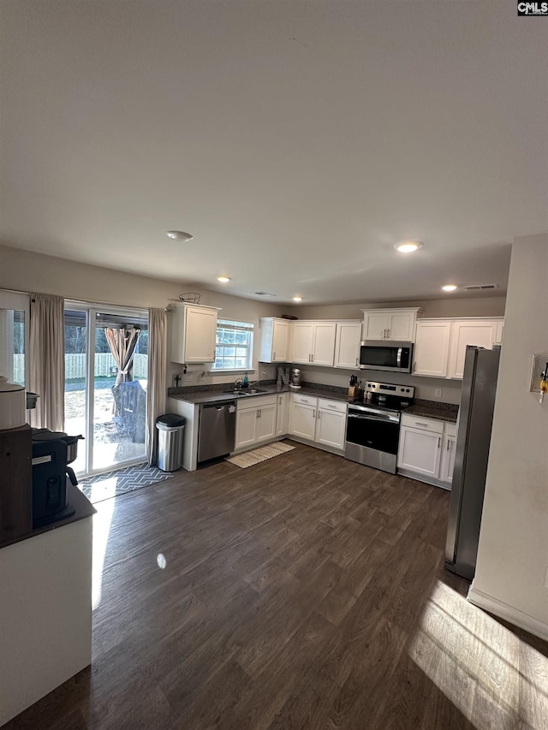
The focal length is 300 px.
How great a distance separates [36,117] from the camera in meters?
1.08

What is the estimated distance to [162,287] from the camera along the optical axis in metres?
4.03

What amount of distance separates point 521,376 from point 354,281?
1.97 metres

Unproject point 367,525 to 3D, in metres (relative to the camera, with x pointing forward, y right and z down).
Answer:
(2.90, 0.92, 1.58)

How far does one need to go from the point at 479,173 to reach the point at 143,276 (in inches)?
142

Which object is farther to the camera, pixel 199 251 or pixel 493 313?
pixel 493 313

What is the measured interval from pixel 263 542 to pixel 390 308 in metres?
3.56

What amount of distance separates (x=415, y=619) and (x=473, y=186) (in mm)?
2557

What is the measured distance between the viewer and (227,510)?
10.0 feet

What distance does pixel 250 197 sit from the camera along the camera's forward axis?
160 centimetres

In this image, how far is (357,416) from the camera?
4.42m

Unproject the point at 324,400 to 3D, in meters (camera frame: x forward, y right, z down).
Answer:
(4.90, 0.84, 0.58)

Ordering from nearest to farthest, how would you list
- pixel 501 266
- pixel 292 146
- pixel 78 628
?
1. pixel 292 146
2. pixel 78 628
3. pixel 501 266

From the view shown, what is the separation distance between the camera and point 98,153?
1.27 meters

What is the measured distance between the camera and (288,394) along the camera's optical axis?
5.31 metres

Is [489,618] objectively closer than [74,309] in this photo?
Yes

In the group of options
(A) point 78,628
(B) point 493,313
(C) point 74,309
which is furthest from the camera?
(B) point 493,313

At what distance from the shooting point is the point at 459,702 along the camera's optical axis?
1.49 meters

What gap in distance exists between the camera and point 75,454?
1.70 m

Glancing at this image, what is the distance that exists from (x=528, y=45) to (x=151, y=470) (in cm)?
444

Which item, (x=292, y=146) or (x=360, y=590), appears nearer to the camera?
(x=292, y=146)

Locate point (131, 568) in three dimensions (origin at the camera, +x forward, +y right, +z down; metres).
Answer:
(2.23, -1.08, 1.54)

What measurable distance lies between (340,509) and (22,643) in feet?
8.58
